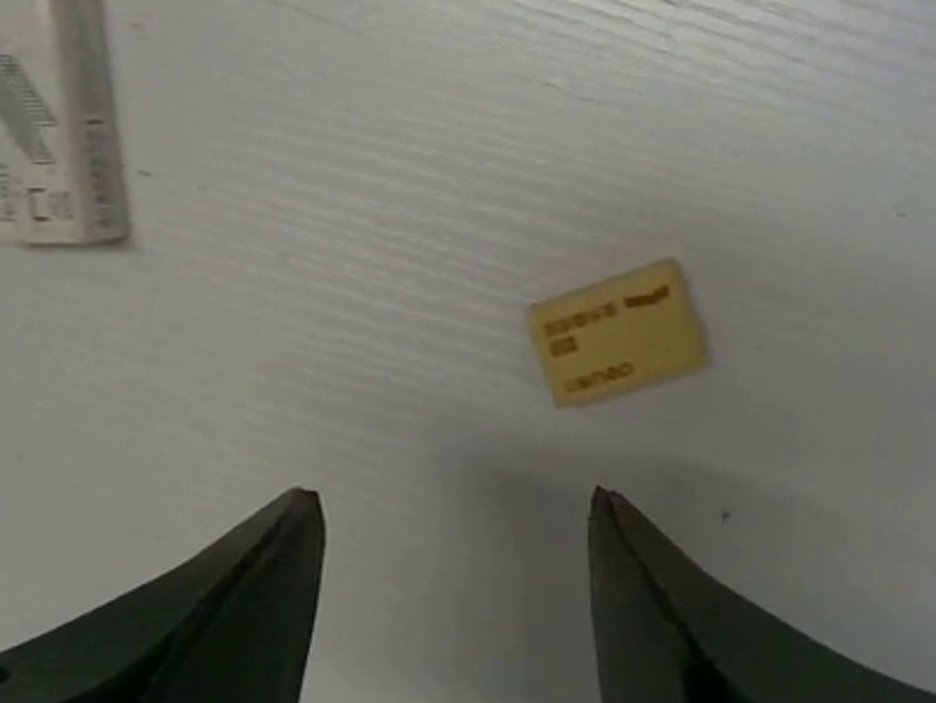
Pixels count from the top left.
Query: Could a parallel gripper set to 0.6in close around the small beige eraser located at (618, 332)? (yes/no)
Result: No
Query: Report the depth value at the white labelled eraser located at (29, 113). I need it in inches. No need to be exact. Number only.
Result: 8
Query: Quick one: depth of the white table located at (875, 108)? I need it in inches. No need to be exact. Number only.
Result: 7
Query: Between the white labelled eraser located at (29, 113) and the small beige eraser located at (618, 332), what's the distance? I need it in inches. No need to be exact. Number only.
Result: 5
